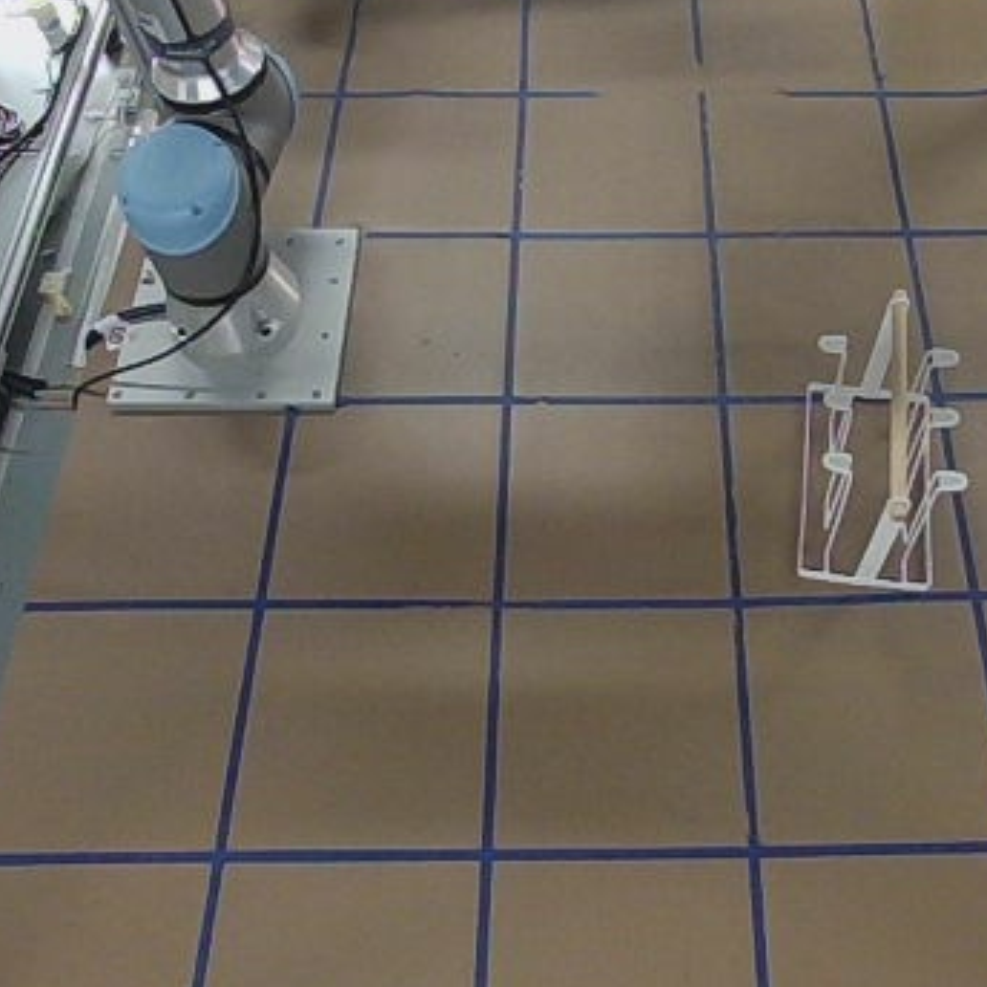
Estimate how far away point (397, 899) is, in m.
0.93
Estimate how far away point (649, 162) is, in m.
1.36
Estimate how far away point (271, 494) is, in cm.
112.4
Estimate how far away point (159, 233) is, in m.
1.03
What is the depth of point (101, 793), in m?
0.97
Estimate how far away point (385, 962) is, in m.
0.90
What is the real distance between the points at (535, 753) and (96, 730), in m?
0.42
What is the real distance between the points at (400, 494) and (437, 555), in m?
0.08
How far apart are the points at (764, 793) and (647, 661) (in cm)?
16.4
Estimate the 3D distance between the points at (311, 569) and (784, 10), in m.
1.02
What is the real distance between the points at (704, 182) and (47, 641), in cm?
90.7
